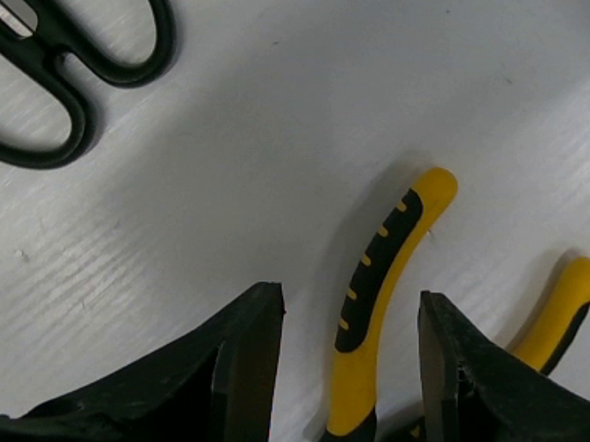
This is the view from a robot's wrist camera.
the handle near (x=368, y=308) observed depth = 17 centimetres
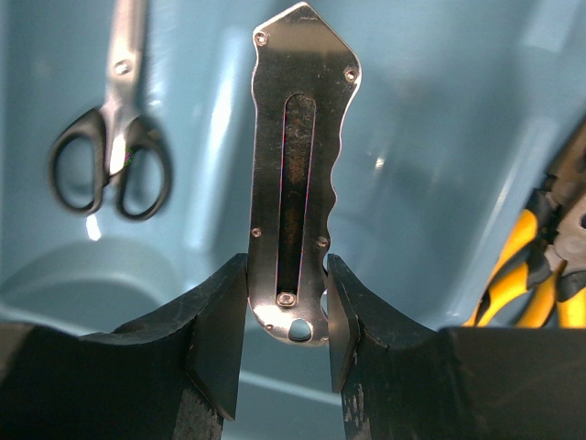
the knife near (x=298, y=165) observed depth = 12 centimetres
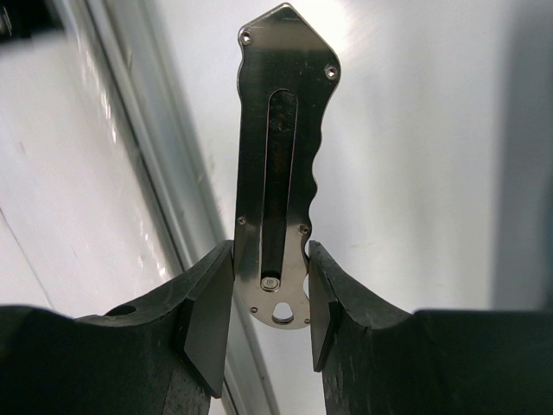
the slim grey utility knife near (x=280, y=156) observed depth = 12 centimetres
